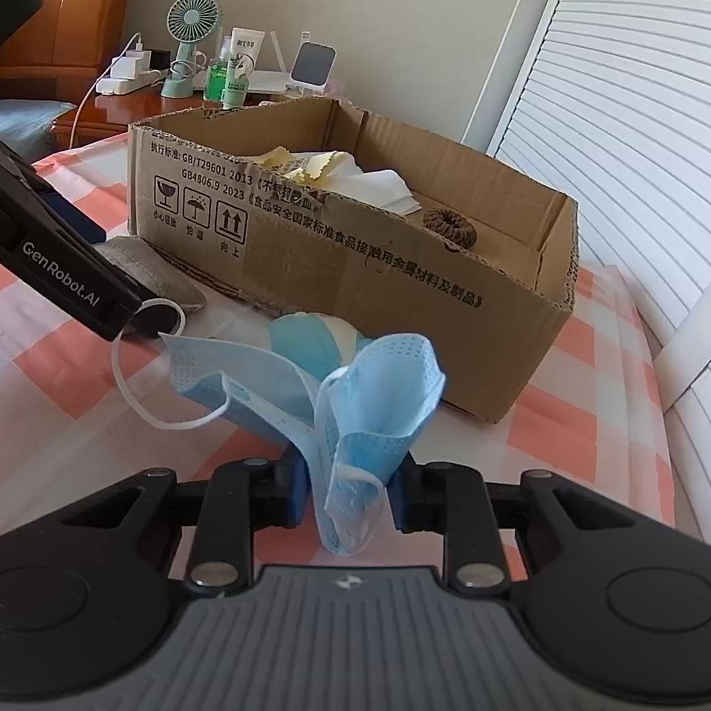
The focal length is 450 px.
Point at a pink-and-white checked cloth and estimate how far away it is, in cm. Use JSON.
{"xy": [6, 417], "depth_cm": 14.9}
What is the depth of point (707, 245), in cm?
33.3
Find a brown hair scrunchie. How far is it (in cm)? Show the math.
Position in the image: (449, 224)
Edge pixels: (426, 211), (476, 239)
Apparent size = √((476 − 426)² + (239 − 211)²) = 57 px
Actual size ≈ 4.4 cm
Distance from the camera = focal length × actual size / apparent size = 450 × 4.4 / 57 = 34.7 cm
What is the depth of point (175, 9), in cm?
62.0
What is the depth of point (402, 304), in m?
0.20
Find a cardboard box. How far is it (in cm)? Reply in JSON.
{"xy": [281, 245], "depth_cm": 21.4}
